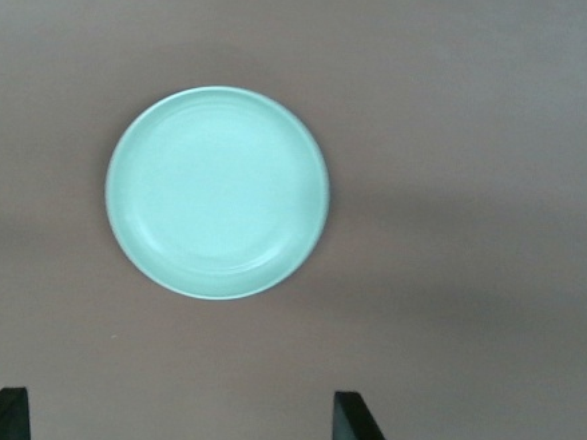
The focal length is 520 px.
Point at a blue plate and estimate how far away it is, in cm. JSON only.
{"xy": [218, 185], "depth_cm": 48.5}
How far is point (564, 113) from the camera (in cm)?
45.7
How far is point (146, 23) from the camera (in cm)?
45.1
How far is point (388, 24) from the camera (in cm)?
44.3
